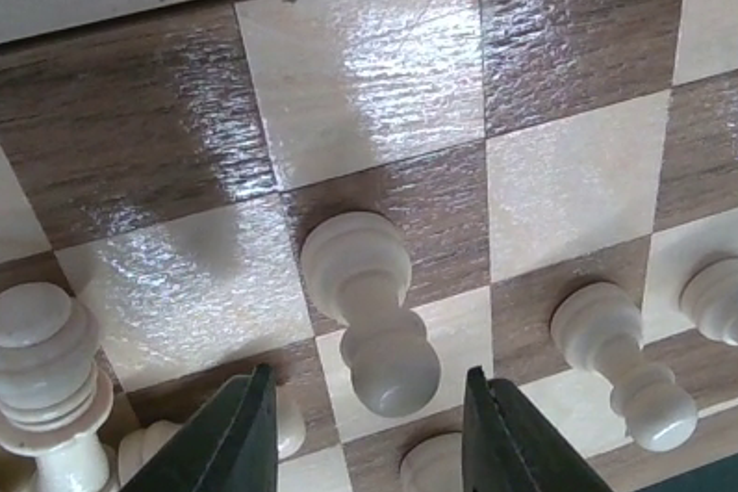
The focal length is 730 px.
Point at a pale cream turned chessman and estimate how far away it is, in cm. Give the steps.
Position in the image: (598, 322)
Endpoints: (573, 294), (679, 444)
Size in pixels = sqrt((679 - 573)**2 + (444 - 294)**2) = 184 px
True size ~ 2.9 cm
Distance = focal length * true size / size in pixels = 730 * 2.9 / 184 = 11.5 cm
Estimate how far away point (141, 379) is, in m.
0.113
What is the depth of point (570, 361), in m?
0.131
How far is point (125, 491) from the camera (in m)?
0.062
